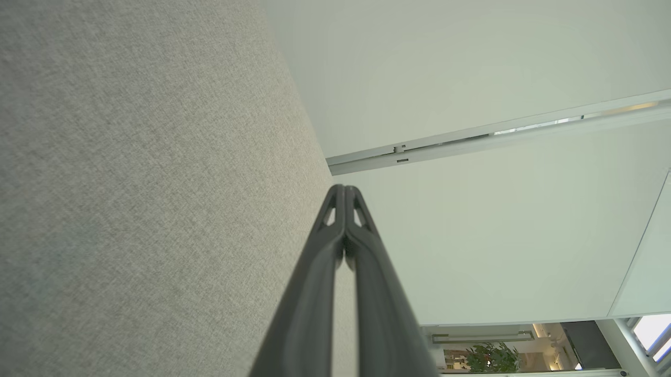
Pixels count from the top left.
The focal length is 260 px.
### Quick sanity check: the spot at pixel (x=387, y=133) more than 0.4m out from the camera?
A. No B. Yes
B. Yes

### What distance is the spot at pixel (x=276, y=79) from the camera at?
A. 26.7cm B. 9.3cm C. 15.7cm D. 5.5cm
A. 26.7cm

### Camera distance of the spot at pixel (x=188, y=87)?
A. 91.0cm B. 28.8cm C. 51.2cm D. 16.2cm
D. 16.2cm

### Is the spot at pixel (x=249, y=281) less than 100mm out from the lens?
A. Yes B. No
B. No

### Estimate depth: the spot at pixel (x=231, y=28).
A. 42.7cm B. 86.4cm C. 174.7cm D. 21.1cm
D. 21.1cm

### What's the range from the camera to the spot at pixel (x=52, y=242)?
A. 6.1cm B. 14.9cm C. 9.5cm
C. 9.5cm

